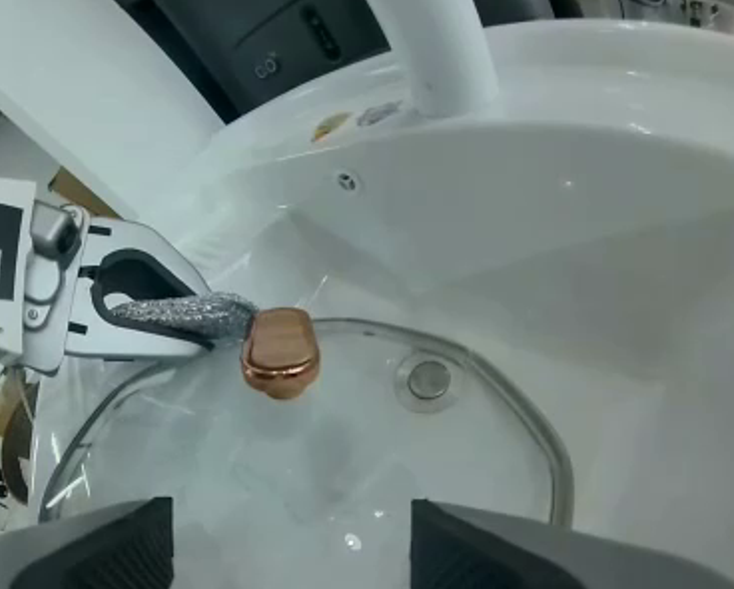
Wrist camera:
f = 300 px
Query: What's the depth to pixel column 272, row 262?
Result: approx. 32.6 cm
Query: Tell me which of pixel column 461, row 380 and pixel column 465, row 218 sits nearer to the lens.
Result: pixel column 465, row 218
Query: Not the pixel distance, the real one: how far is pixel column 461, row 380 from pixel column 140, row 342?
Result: approx. 25.2 cm
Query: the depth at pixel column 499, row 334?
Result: approx. 25.1 cm
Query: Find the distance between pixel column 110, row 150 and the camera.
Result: approx. 37.3 cm
